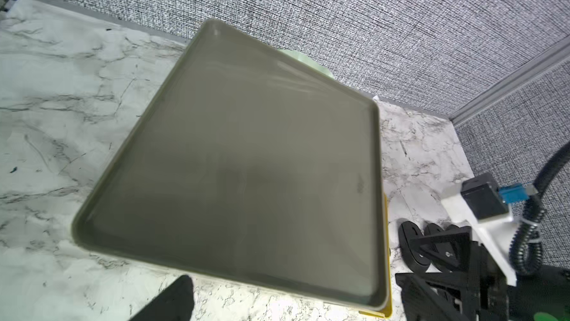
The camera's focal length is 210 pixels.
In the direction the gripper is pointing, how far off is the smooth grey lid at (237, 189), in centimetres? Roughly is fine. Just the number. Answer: 7
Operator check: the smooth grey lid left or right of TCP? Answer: left
